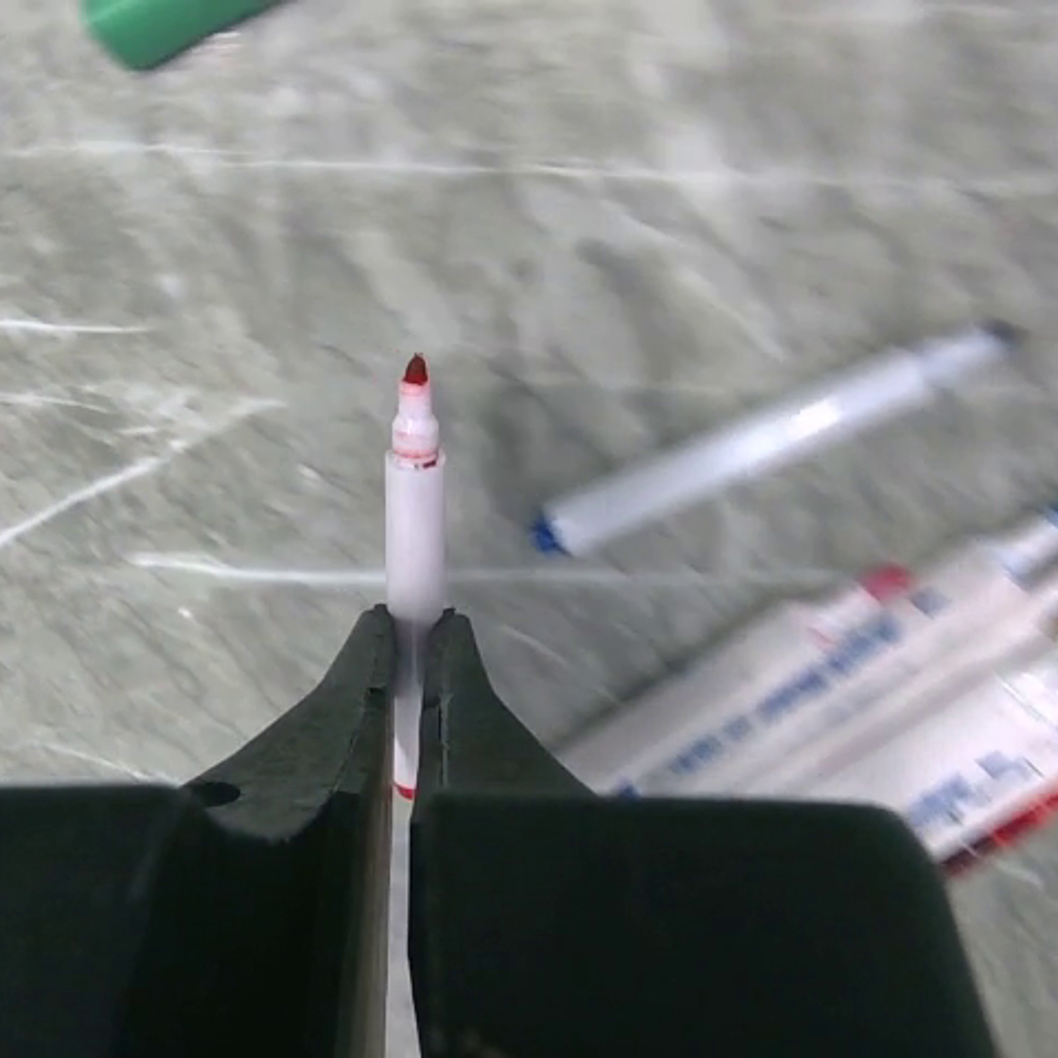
How wide does the hand have to open to take the pen at (902,380)? Roughly is fine. It's about 11 mm across.
Give me a length estimate for the pen at (902,380). Roughly is fine. My estimate is 91 mm.
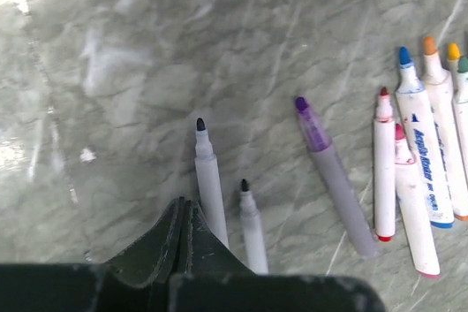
How wide does the hand have to open to take the purple marker? Roughly is fine. It's about 10 mm across.
